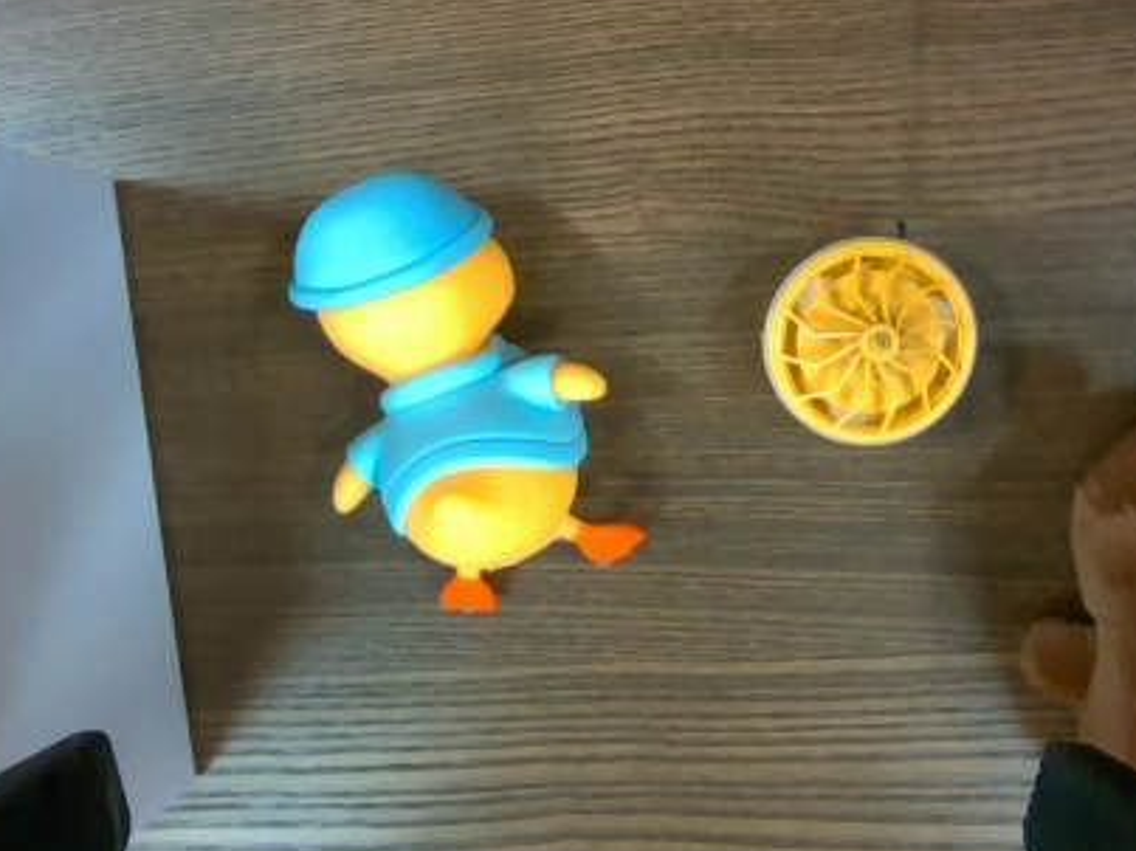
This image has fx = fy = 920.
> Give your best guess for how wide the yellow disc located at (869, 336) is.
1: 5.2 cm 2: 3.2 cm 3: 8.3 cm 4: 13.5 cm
1
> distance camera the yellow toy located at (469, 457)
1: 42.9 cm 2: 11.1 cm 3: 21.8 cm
3
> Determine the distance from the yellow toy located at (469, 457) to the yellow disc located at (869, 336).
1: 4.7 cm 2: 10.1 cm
2
